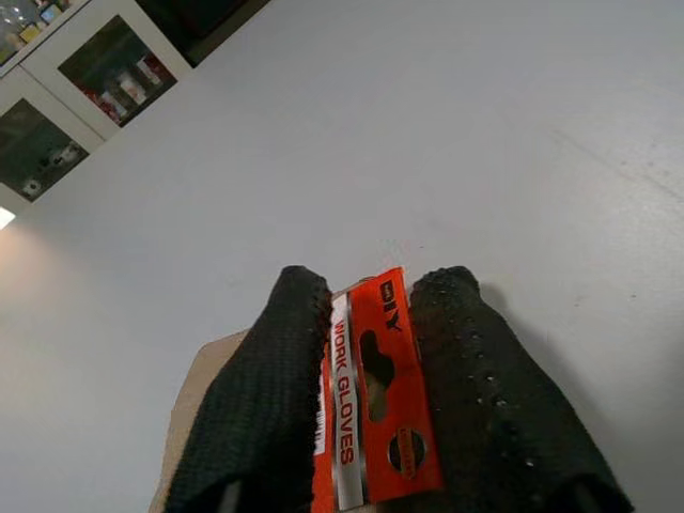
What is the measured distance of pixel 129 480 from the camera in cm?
14.8

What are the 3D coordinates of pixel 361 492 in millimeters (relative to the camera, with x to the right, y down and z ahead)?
(4, 51, 93)

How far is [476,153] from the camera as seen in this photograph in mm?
149

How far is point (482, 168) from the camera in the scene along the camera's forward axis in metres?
0.143

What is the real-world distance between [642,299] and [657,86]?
2.70 inches

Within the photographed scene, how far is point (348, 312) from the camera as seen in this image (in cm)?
12.2

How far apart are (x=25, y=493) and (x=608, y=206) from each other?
240mm

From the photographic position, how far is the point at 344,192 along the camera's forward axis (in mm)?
179

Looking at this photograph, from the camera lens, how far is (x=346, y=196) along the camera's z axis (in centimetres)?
17.7

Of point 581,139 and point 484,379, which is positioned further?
point 581,139

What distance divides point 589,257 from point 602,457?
58 mm

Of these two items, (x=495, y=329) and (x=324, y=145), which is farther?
(x=324, y=145)

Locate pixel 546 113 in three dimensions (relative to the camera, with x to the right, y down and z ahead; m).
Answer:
(0.067, -0.046, 0.142)

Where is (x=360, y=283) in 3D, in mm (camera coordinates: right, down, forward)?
(5, 9, 126)

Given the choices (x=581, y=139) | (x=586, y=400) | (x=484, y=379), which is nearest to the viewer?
(x=484, y=379)

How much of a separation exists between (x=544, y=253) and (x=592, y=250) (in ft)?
0.037

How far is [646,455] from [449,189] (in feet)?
0.298

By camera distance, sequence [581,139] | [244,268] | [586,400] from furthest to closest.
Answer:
[244,268]
[581,139]
[586,400]

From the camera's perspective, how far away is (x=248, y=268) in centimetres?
18.6

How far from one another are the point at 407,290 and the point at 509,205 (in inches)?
1.55

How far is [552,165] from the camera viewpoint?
0.421ft

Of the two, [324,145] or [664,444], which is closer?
[664,444]

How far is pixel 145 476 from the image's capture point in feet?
0.473
